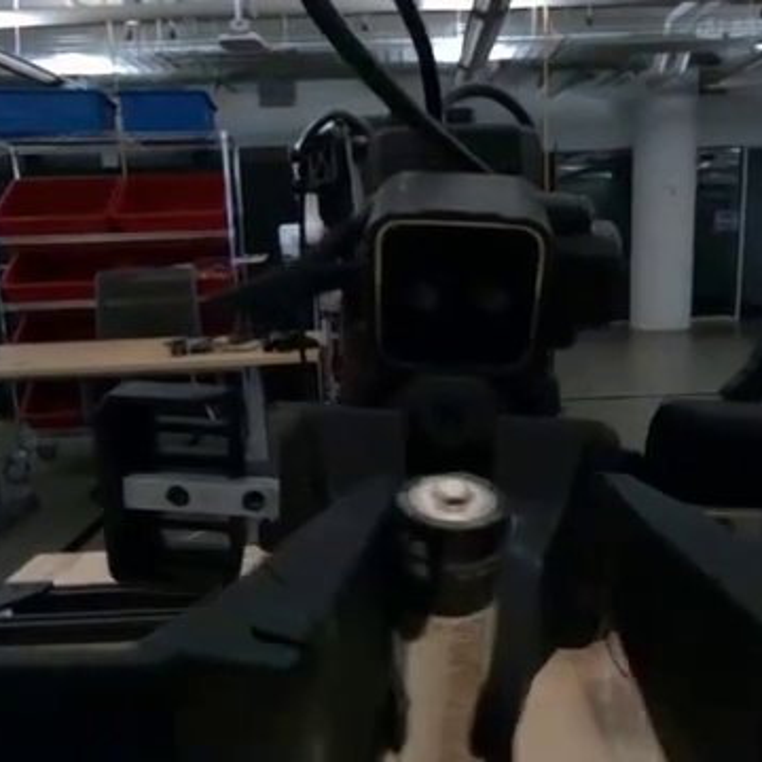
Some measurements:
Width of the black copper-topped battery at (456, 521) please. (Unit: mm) 14
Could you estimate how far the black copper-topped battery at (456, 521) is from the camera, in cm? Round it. 9
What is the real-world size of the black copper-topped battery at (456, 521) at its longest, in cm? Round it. 2
